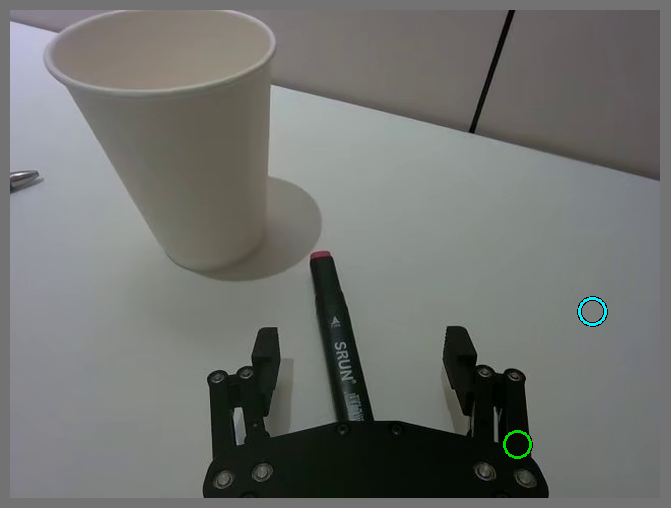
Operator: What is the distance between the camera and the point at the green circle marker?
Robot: 5.0 inches
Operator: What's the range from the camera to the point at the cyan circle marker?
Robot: 9.0 inches
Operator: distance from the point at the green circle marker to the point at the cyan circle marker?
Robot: 5.4 inches
